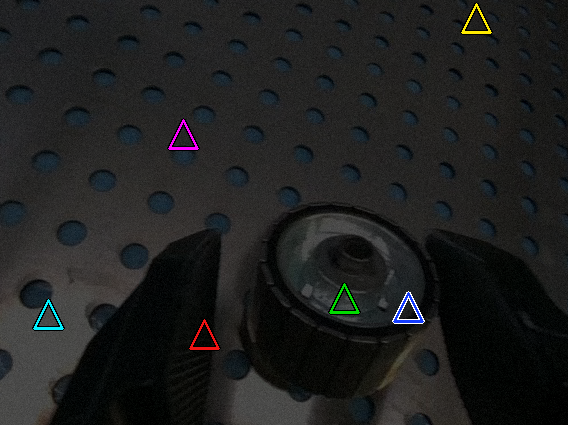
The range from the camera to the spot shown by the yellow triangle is 20.7 centimetres.
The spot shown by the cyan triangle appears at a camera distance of 10.5 centimetres.
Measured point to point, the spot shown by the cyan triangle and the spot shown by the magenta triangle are 6.3 centimetres apart.
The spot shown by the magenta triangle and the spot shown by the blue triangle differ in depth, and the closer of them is the spot shown by the blue triangle.
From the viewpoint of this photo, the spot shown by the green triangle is 8.8 centimetres away.
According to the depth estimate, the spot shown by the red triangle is 9.6 centimetres from the camera.
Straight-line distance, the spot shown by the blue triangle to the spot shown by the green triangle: 1.2 centimetres.
